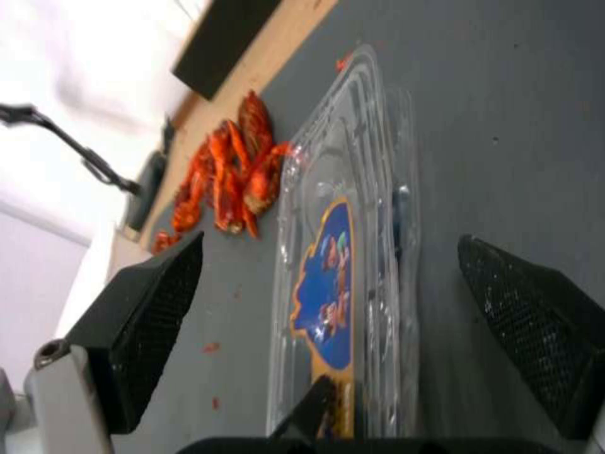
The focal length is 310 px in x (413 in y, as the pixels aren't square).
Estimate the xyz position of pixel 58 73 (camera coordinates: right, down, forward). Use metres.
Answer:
(-0.560, -0.263, 0.691)

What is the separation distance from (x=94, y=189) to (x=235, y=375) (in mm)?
904

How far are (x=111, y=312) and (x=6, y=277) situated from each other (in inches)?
47.75

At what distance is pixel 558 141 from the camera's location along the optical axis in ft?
0.479

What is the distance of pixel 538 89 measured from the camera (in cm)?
16.0

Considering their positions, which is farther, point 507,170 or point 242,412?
point 242,412

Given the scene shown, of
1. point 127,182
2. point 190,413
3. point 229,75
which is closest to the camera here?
point 190,413

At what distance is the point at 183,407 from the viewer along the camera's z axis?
332mm

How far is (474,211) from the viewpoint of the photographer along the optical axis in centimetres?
16.5

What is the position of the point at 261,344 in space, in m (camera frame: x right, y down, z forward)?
(-0.037, 0.076, 0.266)

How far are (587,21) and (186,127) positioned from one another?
670mm

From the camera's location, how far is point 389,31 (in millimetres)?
265

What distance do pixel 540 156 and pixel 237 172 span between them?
0.271 metres

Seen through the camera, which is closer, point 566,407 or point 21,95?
point 566,407

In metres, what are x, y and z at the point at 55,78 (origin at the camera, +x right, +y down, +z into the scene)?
(-0.573, -0.257, 0.698)

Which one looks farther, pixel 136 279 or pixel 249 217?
pixel 249 217

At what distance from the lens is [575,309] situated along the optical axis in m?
0.074

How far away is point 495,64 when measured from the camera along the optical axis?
0.598 ft

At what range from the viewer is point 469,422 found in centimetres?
13.8

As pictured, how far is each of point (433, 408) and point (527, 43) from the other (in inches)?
6.26

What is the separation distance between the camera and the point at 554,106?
15.2cm

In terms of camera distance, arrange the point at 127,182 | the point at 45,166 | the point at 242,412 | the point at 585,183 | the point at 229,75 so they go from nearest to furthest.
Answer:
the point at 585,183 < the point at 242,412 < the point at 229,75 < the point at 127,182 < the point at 45,166

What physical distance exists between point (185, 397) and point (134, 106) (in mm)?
632
